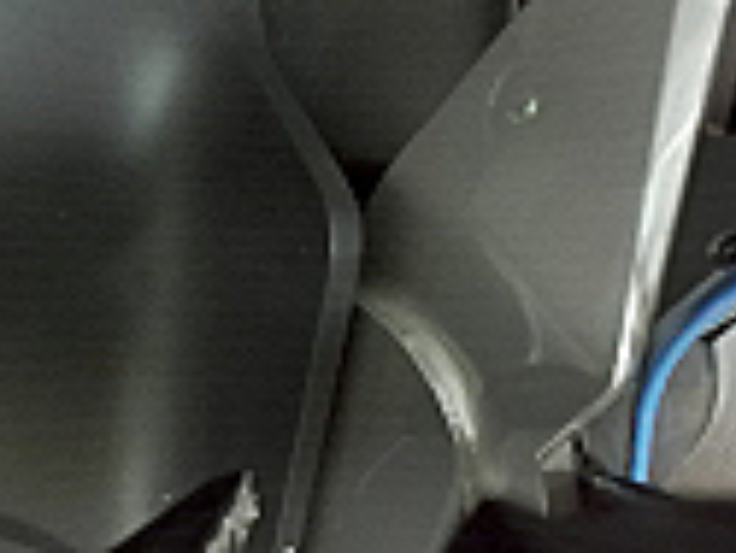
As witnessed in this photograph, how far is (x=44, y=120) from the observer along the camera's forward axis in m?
0.112

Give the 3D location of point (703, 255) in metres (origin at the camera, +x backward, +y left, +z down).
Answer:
(-0.112, -0.066, -0.004)

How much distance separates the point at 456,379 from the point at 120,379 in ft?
0.284

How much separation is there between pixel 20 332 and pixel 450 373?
10.4cm

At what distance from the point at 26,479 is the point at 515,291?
0.422ft

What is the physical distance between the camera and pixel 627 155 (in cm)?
11.6

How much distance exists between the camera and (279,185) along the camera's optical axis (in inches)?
5.12

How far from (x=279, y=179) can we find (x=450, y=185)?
0.138 feet

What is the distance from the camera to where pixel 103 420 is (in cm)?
13.2

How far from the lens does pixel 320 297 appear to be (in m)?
0.131

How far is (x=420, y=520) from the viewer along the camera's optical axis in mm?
135

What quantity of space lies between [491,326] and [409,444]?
37 millimetres

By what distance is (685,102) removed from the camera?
0.372 ft

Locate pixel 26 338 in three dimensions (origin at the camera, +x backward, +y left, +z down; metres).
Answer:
(-0.118, 0.082, 0.015)

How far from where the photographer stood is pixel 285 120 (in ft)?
0.434

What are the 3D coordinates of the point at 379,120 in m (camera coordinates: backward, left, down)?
(-0.235, -0.005, -0.068)

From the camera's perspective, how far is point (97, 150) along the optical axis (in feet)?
0.395

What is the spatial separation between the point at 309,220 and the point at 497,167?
46mm
